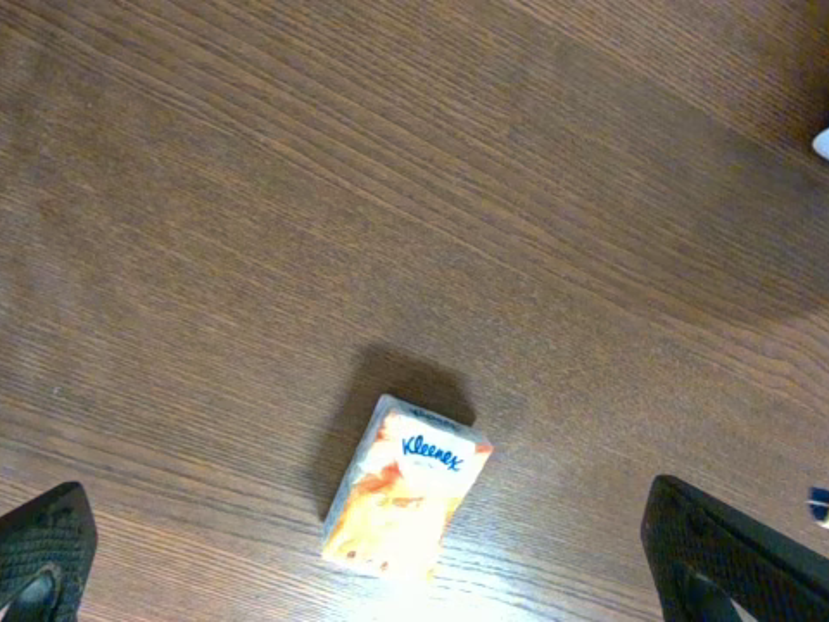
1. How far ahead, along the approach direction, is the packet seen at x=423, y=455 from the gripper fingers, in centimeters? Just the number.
11.6
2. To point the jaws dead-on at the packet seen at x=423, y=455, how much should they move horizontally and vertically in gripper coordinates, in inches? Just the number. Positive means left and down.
-0.8, 3.4
